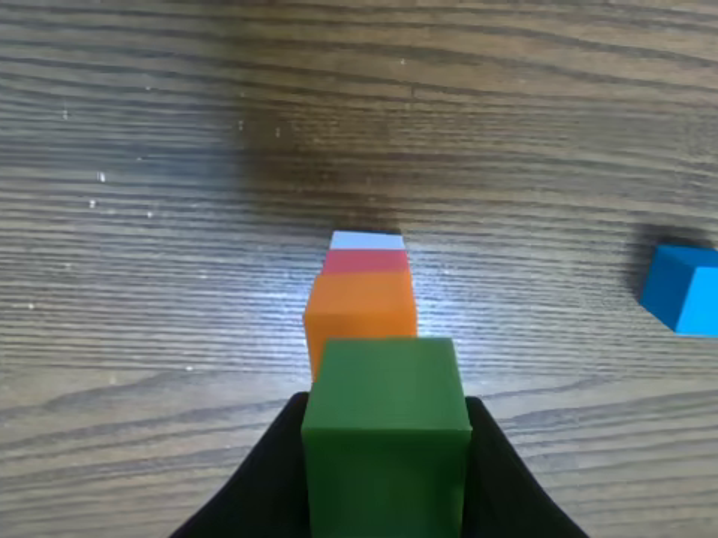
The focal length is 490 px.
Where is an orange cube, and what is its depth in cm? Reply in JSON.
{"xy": [361, 317], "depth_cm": 12.0}
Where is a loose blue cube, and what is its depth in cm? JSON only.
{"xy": [702, 287], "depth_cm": 16.9}
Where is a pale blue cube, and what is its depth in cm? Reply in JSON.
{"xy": [367, 238], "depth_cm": 17.5}
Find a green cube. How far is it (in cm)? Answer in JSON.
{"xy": [386, 411], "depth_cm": 8.2}
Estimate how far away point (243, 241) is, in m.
0.186
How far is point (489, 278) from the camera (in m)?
0.194
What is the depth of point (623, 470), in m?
0.227
